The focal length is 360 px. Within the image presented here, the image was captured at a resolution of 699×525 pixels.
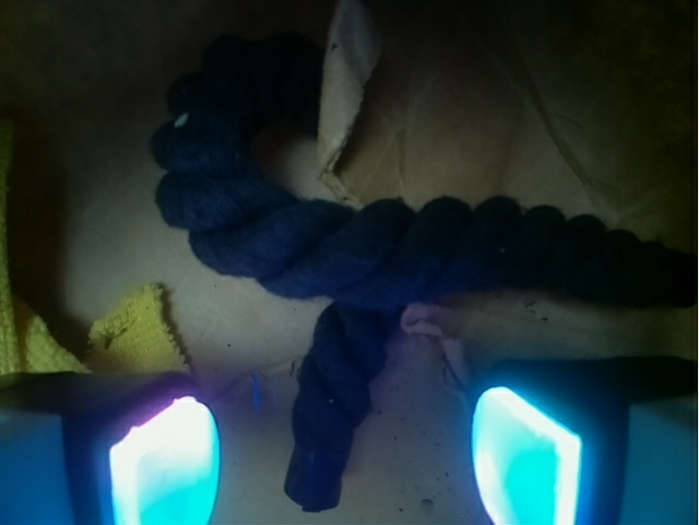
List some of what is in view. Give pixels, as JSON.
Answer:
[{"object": "blue rope", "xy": [360, 257]}]

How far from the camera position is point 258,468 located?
85 millimetres

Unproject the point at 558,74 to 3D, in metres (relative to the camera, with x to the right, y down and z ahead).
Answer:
(0.050, -0.043, 0.076)

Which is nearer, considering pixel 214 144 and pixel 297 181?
pixel 214 144

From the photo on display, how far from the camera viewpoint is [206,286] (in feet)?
0.288

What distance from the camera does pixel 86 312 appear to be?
3.58 inches

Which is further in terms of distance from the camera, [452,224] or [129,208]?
[129,208]

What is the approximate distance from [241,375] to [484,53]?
9.3cm

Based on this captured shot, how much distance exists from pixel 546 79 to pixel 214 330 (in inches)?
3.79

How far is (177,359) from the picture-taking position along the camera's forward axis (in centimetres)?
8.7

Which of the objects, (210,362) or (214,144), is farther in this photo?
(210,362)

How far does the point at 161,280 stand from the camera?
0.291 feet

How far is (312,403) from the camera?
0.075 m

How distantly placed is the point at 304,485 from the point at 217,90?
0.267ft

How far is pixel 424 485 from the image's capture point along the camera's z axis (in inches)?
3.18

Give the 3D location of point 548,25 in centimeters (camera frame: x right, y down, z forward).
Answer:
(4.8, -5.3, 7.4)

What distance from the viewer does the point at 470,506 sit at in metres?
0.079

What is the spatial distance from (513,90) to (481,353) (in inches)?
2.36
